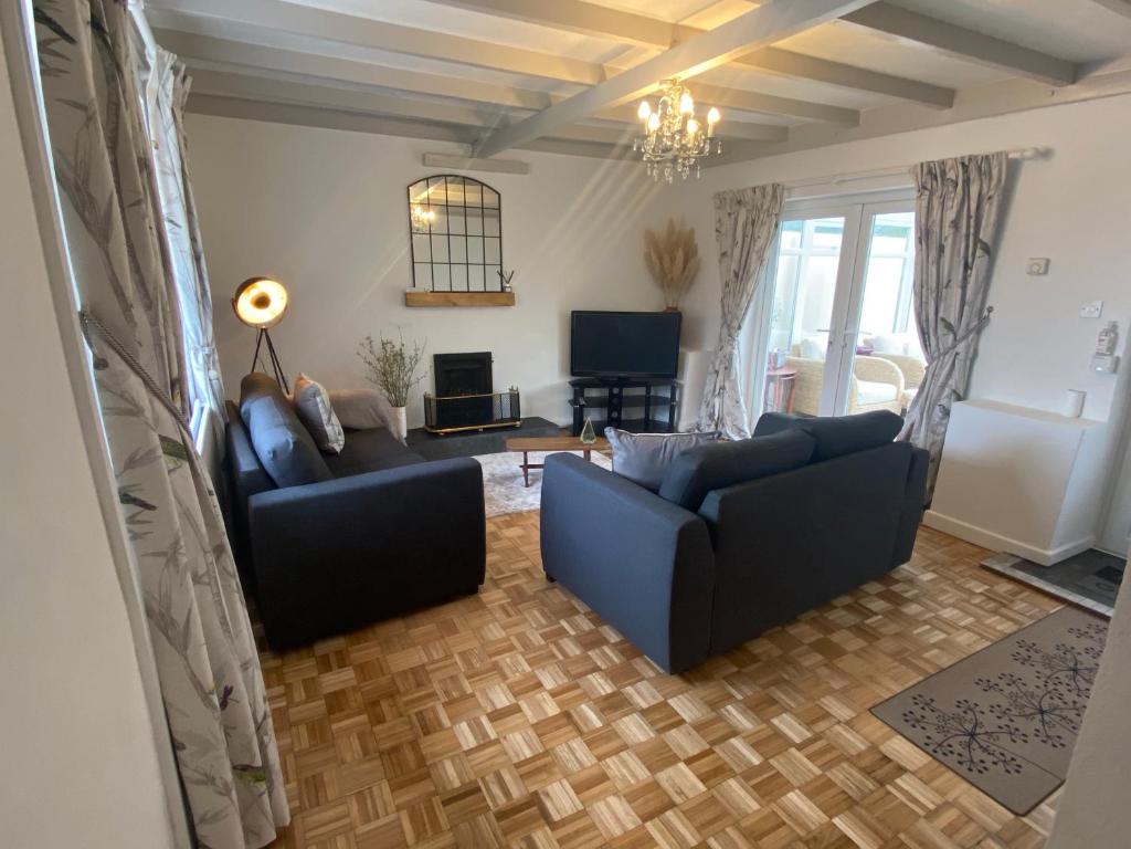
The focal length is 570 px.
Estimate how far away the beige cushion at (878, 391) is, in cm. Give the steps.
Endpoints: (855, 392), (897, 394)
Real size ~ 31.5 cm
Size in the image = sqrt((897 - 855)**2 + (394 - 392)**2) = 42 px
Depth = focal length * real size / size in the image = 570 * 31.5 / 42 = 427.5 cm
